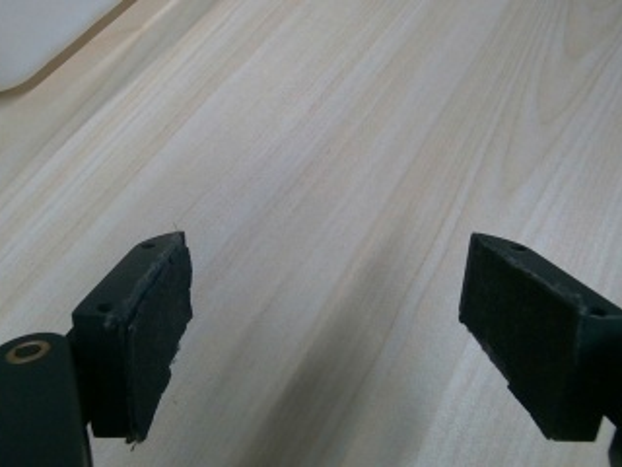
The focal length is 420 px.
Is the surface at (475, 207) or the surface at (243, 427) the nearer one?

Should be the surface at (243, 427).

Find the depth of the surface at (488, 191). Roughly is fine.

16 cm, roughly.

Say the depth of the surface at (551, 329). Roughly is fine.

That's 7 cm.

Does the surface at (172, 71) fall at a range of less than 11 cm from the camera? True or false?

false

What is the depth value of the surface at (504, 72)? Roughly is fine.

Somewhere near 19 cm.

Find the distance between the surface at (164, 304) and the camera. Roughly is fine.

Maybe 8 cm.

